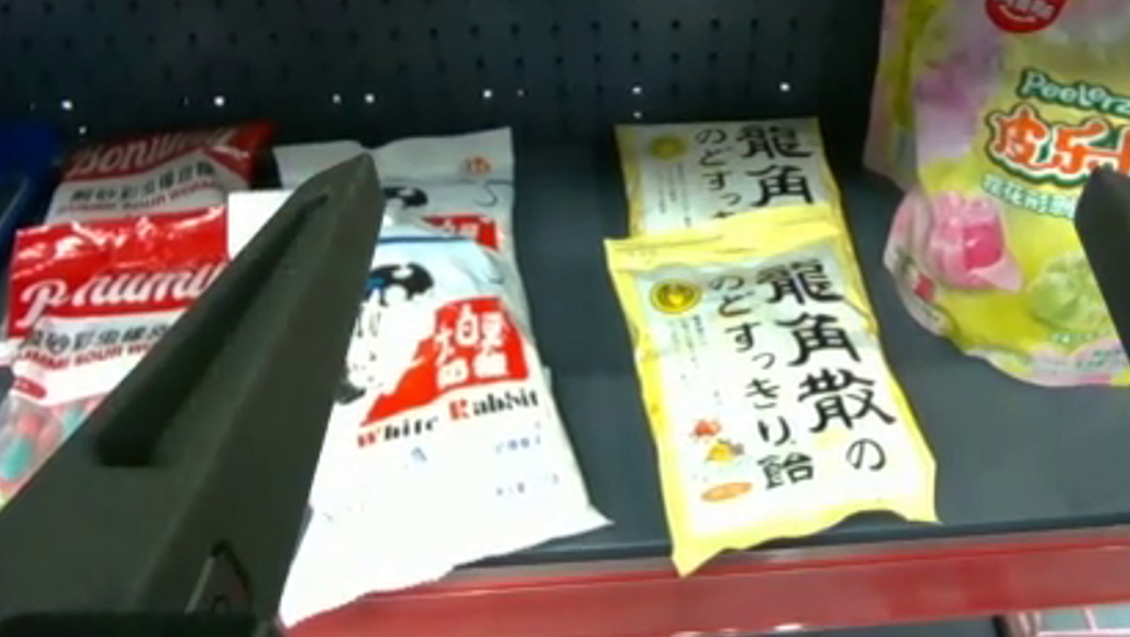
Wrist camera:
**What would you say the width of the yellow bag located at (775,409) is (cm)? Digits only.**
10.4

